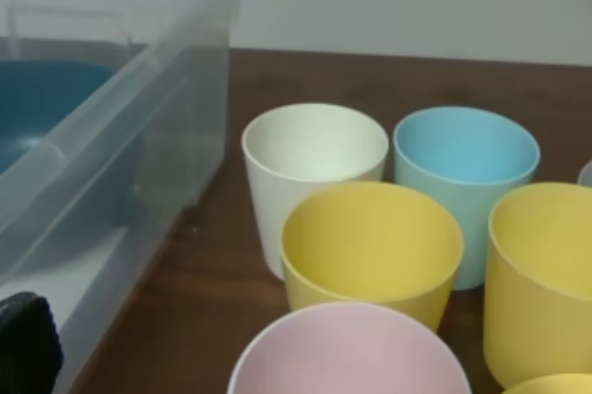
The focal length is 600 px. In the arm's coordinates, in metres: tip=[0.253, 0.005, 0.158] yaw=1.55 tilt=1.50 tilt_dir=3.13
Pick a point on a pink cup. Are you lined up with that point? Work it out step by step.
Pink cup: at (350, 393)
Spot straight below the gripper: below the picture
Error right in the picture ≈ 0.004 m
Error up in the picture ≈ 0.087 m
Picture right, in the arm's axes = (cos(yaw), sin(yaw)) = (cos(1.55), sin(1.55)) = (0.021, 1.000)
Picture up, in the arm's axes = (-sin(yaw), cos(yaw)) = (-1.000, 0.021)
Move = error right × picture right + error up × picture up = 0.004 × (0.021, 1.000) + 0.087 × (-1.000, 0.021) = (-0.087, 0.006) m
New position = tip + move = (0.253, 0.005) + (-0.087, 0.006) = (0.166, 0.011) m
Distance to move = √((-0.087)² + 0.006²) = 0.087 m
Lined up (within 0.02 m)? 0.087 ≥ 0.02, so no
